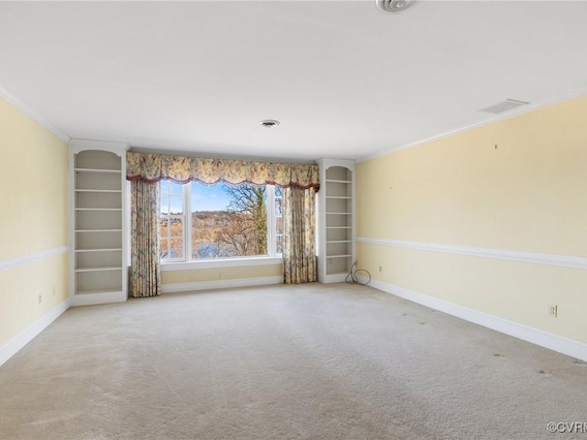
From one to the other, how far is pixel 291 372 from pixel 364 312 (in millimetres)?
1930

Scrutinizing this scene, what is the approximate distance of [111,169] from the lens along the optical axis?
16.0ft

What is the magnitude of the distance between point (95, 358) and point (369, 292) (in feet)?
13.2

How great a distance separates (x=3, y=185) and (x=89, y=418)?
2229mm

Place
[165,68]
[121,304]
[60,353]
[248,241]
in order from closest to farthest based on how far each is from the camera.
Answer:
1. [165,68]
2. [60,353]
3. [121,304]
4. [248,241]

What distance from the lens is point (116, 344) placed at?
10.5 feet

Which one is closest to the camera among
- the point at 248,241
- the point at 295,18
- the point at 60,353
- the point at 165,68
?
the point at 295,18

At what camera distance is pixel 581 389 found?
2.46 metres

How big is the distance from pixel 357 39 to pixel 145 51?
1450 millimetres

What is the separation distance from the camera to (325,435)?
75.1 inches

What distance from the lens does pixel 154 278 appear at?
511 cm

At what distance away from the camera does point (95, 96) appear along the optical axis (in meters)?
2.95

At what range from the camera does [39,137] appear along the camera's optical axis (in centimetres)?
357

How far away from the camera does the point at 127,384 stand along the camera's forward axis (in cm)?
243

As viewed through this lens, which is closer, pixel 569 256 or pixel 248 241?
pixel 569 256

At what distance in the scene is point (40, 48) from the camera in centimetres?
210

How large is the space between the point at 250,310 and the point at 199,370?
1.73 meters

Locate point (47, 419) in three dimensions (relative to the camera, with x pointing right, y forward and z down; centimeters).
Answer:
(-160, 200, 130)

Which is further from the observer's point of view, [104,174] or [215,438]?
[104,174]

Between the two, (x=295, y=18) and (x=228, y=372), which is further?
(x=228, y=372)

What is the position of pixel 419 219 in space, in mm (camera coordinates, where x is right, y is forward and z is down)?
(1888, 4881, -8)

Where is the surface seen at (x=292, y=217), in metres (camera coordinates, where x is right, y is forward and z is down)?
(-0.02, 6.12, -0.05)

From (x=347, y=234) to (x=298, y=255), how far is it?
120cm
